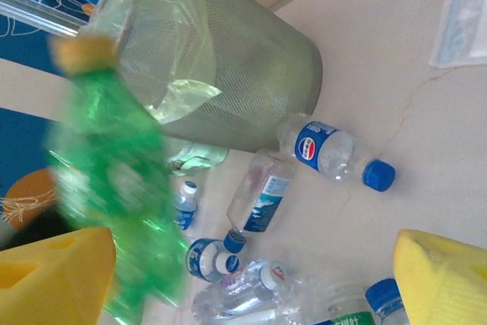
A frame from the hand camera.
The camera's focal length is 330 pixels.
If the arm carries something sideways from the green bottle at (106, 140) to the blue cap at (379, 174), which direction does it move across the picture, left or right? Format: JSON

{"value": "right"}

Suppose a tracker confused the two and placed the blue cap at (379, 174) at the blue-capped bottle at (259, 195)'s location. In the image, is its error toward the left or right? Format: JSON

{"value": "left"}

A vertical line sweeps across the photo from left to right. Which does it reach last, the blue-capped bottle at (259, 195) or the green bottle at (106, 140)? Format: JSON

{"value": "the blue-capped bottle"}

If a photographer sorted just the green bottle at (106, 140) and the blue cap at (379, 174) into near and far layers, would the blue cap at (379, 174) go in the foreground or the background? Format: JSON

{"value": "the background"}

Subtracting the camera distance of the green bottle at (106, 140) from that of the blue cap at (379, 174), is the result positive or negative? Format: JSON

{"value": "positive"}

